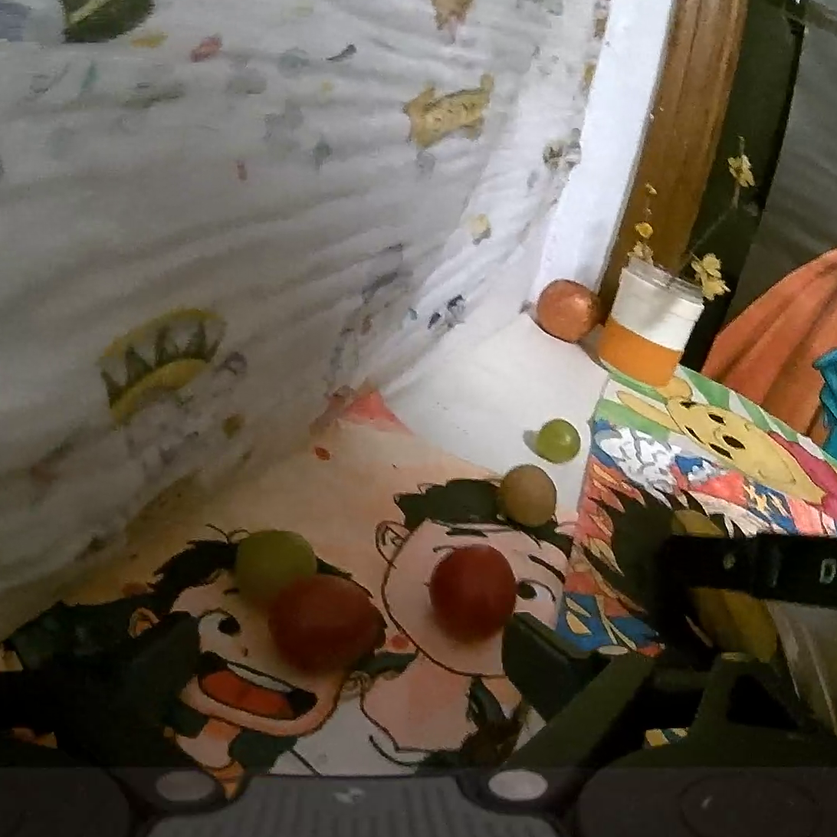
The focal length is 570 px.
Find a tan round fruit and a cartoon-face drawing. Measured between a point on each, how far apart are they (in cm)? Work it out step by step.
Tan round fruit: at (530, 495), depth ~ 24.7 cm
Cartoon-face drawing: at (422, 687), depth ~ 17.3 cm
Difference in the image plane ~ 8.3 cm
Depth difference = 24.7 - 17.3 = 7.4 cm
Distance = sqrt(difference in the image plane**2 + depth difference**2) = sqrt(8.3**2 + 7.4**2) = 11.1 cm
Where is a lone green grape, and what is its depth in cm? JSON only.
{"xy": [558, 438], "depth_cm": 31.0}
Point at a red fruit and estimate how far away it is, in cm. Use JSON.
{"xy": [323, 620], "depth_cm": 16.0}
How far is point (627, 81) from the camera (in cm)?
43.7
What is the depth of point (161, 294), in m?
0.109
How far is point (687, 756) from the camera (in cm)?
5.9
